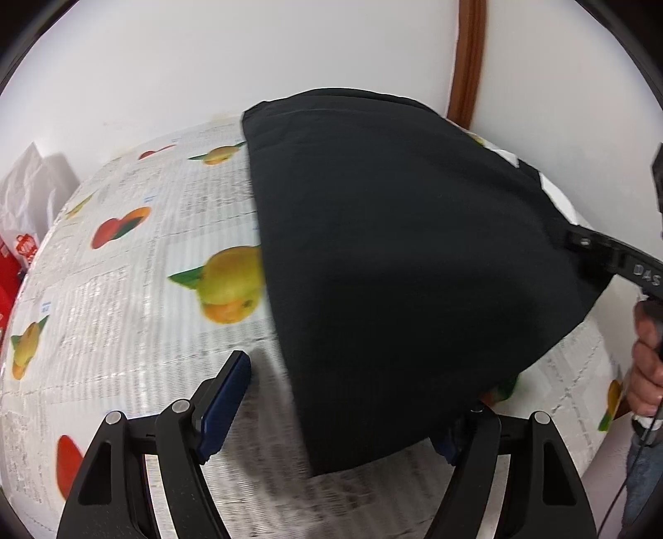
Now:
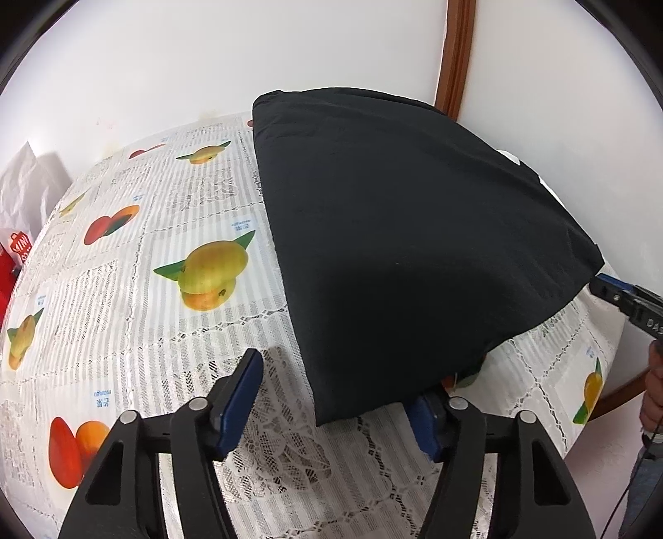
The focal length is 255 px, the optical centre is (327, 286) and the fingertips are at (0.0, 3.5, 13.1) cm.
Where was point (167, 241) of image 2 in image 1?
[183, 245]
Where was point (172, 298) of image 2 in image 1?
[190, 308]
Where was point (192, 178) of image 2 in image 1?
[207, 179]
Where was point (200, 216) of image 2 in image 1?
[218, 219]
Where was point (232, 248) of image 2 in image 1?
[255, 254]
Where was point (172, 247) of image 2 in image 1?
[188, 252]
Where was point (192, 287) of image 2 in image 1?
[213, 297]
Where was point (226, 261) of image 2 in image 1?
[249, 268]
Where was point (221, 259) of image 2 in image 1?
[243, 266]
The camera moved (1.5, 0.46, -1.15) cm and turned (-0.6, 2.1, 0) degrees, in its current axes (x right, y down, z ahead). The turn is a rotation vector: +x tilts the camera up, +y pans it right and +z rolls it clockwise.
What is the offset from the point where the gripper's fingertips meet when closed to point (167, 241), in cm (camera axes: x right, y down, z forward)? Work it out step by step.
Match in image 1: (183, 245)
Lens distortion: too large to triangulate
Estimated depth ≈ 17.8 cm
Right of the camera ≈ -13.2 cm
Down from the camera ≈ -3.8 cm
From the fingertips = (right, down, depth) - fingertips = (-13.2, -3.8, 17.8) - (0.0, 3.5, 13.1) = (-13.2, -7.3, 4.7) cm
Would the fingertips close on that exact spot? no
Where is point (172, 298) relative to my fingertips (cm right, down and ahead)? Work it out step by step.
Match in image 1: (190, 308)
Lens distortion: too large to triangulate
Estimated depth ≈ 14.4 cm
Right of the camera ≈ -10.2 cm
Down from the camera ≈ 0.7 cm
From the fingertips = (right, down, depth) - fingertips = (-10.2, 0.7, 14.4) - (0.0, 3.5, 13.1) = (-10.2, -2.8, 1.3) cm
Would the fingertips close on that exact spot? no
